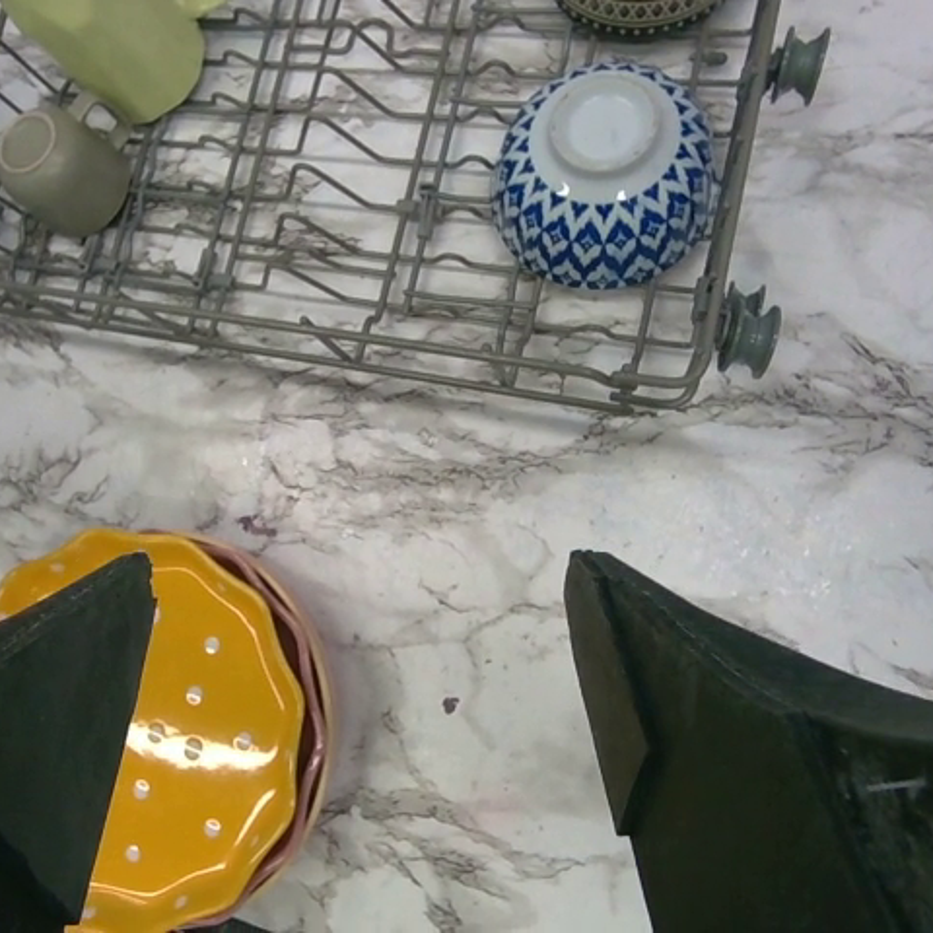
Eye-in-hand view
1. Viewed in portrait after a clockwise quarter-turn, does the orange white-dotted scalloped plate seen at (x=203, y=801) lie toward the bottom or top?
top
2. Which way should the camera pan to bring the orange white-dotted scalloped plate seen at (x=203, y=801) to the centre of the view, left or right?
left
